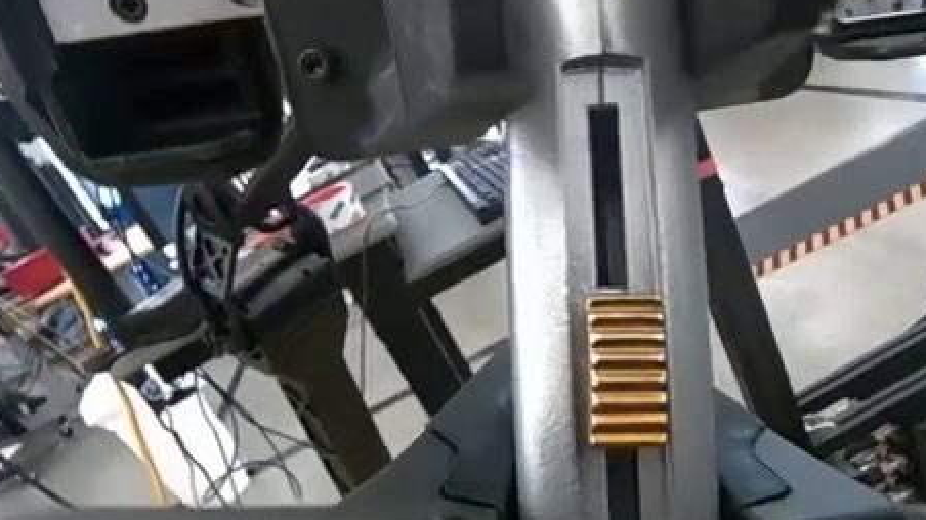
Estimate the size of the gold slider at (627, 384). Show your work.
Physical span ~ 1.4 cm
Edges: (625, 296), (630, 448)
Span in pixels = sqrt((630 - 625)**2 + (448 - 296)**2) = 152 px
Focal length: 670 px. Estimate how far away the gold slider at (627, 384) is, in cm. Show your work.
Distance from the camera = focal length * physical span / span in pixels = 670 * 1.4 / 152 = 6.2 cm
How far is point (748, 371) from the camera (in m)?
0.569
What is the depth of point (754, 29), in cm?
6.1
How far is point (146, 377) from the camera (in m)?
1.010
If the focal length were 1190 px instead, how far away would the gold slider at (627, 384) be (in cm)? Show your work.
Distance from the camera = focal length * physical span / span in pixels = 1190 * 1.4 / 152 = 11.0 cm
